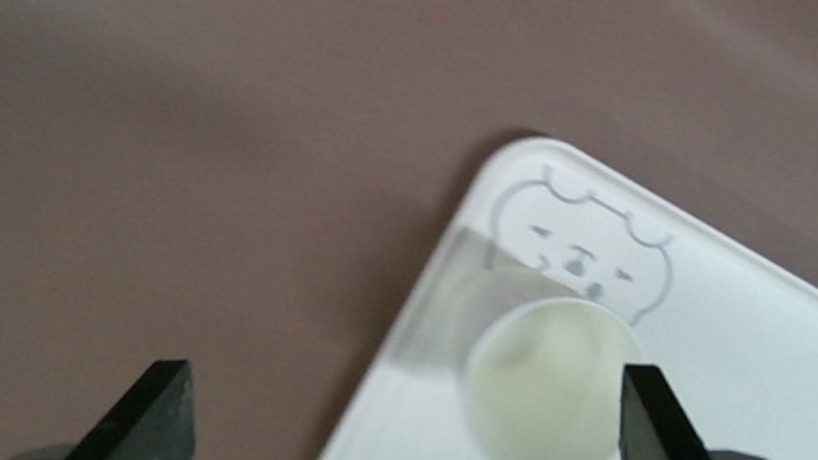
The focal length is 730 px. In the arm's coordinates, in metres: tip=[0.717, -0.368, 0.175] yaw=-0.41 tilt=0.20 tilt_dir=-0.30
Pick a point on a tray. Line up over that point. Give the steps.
Tray: pixel (781, 374)
Going straight down, the gripper lands at: (354, 236)
Offset right in the image ≈ 0.225 m
Offset up in the image ≈ -0.088 m
Image right, in the arm's axes = (cos(yaw), sin(yaw)) = (cos(-0.41), sin(-0.41)) = (0.917, -0.399)
Image up, in the arm's axes = (-sin(yaw), cos(yaw)) = (0.399, 0.917)
Move = offset right × image right + offset up × image up = 0.225 × (0.917, -0.399) + (-0.088) × (0.399, 0.917) = (0.171, -0.170) m
Goal = tip + move = (0.717, -0.368) + (0.171, -0.170) = (0.888, -0.538) m
Length of the move = √(0.171² + (-0.170)²) = 0.241 m
Lined up to begin with (within 0.02 m)? 0.241 ≥ 0.02, so no
